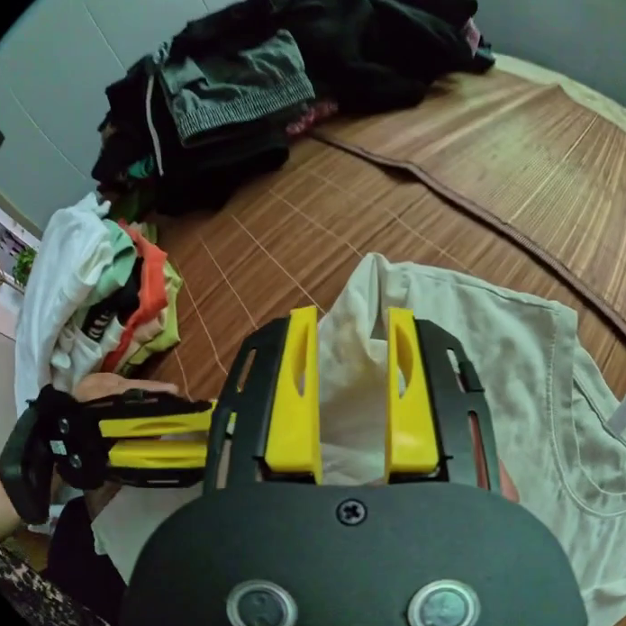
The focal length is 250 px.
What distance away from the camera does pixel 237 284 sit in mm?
313

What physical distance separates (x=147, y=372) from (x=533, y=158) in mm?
637

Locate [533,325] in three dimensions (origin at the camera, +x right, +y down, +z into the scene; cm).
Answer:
(19.0, 1.0, 16.3)

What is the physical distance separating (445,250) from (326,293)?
0.131 meters

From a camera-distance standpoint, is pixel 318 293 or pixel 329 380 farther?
pixel 318 293

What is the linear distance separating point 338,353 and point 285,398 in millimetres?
133

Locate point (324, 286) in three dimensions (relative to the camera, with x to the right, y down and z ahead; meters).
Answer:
(0.012, -0.027, 0.262)

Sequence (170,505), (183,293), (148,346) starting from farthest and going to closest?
(183,293), (148,346), (170,505)

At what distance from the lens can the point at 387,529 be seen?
3.8 cm

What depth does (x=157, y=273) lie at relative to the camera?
0.295 m

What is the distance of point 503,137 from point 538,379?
0.375 meters

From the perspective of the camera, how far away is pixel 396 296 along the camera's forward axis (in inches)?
8.28

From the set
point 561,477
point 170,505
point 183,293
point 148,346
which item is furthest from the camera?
point 183,293

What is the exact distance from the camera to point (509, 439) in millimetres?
143

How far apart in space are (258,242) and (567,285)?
36.8cm

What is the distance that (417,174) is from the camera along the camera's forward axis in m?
0.278

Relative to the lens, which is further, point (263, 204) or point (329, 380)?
point (263, 204)

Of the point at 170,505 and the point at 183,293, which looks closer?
the point at 170,505

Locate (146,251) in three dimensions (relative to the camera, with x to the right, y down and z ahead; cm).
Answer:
(-23.4, -8.4, 31.0)

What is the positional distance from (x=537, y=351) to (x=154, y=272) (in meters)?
0.427

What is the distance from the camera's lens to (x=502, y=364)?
166 mm

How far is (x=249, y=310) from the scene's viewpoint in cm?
28.8

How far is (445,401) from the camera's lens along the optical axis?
0.067 m
